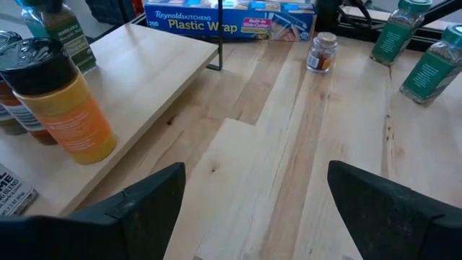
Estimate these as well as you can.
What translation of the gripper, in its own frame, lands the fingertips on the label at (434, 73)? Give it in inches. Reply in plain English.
To get to the label at (434, 73): 10.8 inches to the right, 0.8 inches up and 9.5 inches forward.

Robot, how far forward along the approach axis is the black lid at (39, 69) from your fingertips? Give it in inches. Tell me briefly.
2.6 inches from the fingertips.

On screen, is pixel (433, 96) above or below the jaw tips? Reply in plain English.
Pixel (433, 96) appears above the jaw tips in the photo.

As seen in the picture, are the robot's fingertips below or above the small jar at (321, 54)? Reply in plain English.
In the picture, the robot's fingertips are below the small jar at (321, 54).

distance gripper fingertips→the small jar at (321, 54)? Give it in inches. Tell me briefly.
13.9 inches.

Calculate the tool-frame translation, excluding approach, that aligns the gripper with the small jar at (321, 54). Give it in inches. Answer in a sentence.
In the gripper's own frame, pointing the fingers straight at the small jar at (321, 54) calls for a shift of 5.5 inches to the right and 1.7 inches up.

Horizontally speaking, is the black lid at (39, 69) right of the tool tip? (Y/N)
N

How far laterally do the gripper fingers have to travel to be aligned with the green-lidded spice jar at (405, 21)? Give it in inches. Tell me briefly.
10.6 inches to the right, more or less.

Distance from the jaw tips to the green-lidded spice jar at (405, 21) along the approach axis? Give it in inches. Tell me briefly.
Looks like 12.6 inches.

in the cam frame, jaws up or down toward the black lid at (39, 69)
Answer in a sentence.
It's up.

